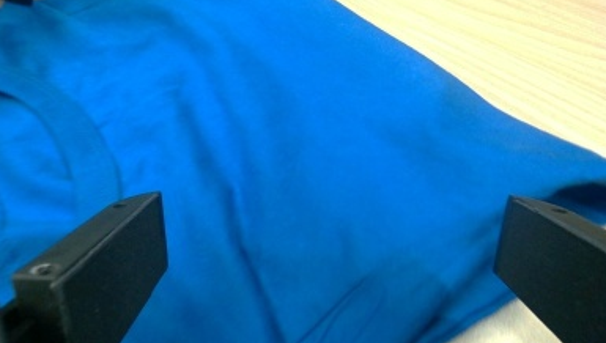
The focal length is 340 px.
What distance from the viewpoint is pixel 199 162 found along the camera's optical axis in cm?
15.2

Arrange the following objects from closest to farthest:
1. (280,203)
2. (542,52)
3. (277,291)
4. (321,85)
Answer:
(277,291), (280,203), (321,85), (542,52)

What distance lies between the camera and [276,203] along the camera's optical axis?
13.5cm

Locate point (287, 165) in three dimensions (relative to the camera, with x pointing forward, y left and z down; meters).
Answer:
(0.150, 0.007, -0.002)

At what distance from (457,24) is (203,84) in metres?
0.170

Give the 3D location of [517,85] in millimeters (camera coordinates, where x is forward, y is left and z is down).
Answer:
(192, -119, -48)

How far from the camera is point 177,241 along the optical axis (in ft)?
0.385

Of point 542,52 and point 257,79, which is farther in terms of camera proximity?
point 542,52

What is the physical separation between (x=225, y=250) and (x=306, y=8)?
0.590 ft

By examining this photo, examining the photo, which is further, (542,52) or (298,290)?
(542,52)

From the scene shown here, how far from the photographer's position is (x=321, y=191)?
0.139 metres

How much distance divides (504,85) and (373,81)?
0.074 meters

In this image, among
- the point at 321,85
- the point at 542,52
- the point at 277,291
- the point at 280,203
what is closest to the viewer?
the point at 277,291

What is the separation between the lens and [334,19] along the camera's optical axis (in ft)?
0.726

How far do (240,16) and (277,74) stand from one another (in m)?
0.065

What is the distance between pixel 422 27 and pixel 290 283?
0.195 m

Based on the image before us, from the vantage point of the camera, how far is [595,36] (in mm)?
222

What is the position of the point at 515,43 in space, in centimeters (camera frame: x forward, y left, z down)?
(21.7, -13.3, -8.0)

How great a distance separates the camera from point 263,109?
0.573 feet

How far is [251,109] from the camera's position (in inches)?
6.87

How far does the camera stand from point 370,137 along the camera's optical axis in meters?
0.163

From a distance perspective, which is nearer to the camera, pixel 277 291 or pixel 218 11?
pixel 277 291

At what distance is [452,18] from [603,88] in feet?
0.318
